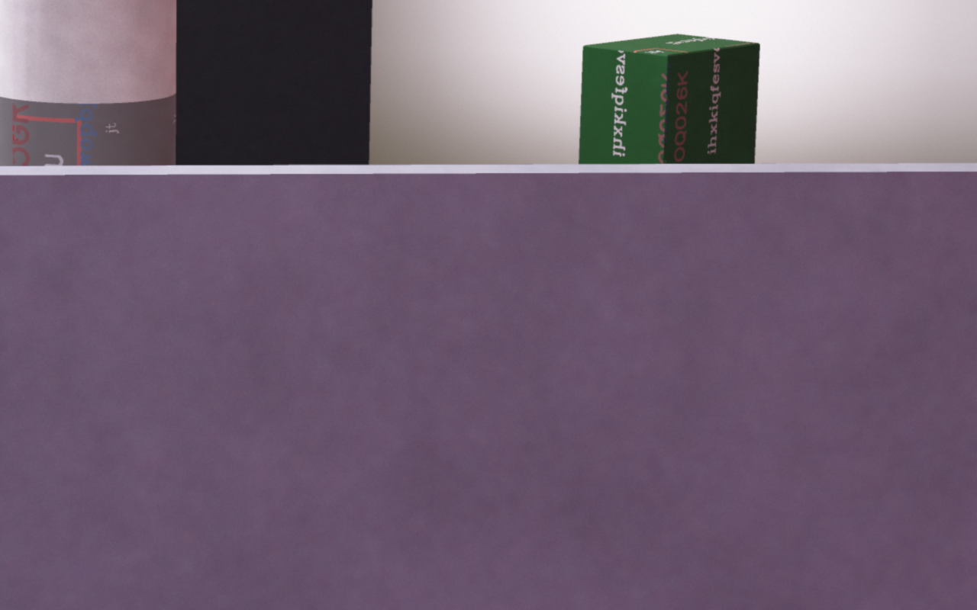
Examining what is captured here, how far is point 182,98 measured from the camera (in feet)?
10.066

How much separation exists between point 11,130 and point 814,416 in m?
0.428

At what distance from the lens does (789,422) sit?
3.696ft

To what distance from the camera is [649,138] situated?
1617 mm

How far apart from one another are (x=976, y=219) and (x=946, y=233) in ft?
0.042

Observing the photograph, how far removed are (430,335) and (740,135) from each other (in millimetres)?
612

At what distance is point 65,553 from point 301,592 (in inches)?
3.55

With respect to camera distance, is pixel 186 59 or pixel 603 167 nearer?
pixel 603 167

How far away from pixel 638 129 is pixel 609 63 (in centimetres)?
4.1

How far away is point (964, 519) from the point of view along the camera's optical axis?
3.770ft

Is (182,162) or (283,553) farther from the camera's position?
(182,162)

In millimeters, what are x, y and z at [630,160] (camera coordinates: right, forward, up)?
(79, 1628, 80)

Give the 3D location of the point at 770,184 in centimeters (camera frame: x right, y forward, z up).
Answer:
(10.7, 110.5, 4.5)

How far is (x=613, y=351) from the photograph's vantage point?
110.7cm

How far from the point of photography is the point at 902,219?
3.669ft

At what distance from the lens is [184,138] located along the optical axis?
10.096ft

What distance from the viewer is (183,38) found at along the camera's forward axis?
305.5 cm

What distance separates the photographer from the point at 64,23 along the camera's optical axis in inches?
52.28

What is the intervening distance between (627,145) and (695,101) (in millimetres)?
46

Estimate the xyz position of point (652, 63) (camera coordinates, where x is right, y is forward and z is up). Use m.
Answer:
(0.090, 1.608, 0.133)
